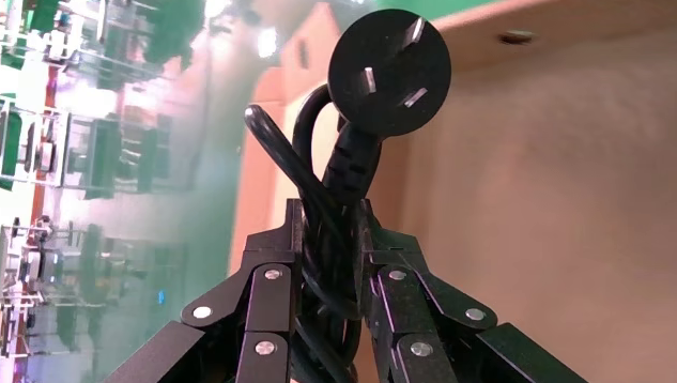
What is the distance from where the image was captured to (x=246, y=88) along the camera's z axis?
2.09 meters

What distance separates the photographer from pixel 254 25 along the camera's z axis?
211.2cm

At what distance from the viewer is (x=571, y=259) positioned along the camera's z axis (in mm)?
235

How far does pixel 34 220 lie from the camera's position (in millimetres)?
4954

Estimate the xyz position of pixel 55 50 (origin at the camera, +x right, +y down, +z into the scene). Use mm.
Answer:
(-2958, -1471, 4670)

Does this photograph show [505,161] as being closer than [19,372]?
Yes

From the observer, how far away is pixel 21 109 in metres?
4.71

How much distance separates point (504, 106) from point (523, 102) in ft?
0.04

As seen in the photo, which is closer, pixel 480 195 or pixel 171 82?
pixel 480 195

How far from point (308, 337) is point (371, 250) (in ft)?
0.14

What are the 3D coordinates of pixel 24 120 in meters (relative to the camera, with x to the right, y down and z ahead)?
(-3.370, -0.767, 4.739)

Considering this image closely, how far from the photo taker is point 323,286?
0.16 metres

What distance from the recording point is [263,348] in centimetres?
9.5

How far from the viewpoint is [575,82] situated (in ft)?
0.79

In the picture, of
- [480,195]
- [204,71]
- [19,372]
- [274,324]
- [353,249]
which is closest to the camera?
[274,324]

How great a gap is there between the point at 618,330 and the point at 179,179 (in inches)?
101.60

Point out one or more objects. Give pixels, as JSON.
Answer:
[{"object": "bundled black power cord", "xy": [331, 229]}]

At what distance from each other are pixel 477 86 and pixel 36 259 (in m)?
5.91
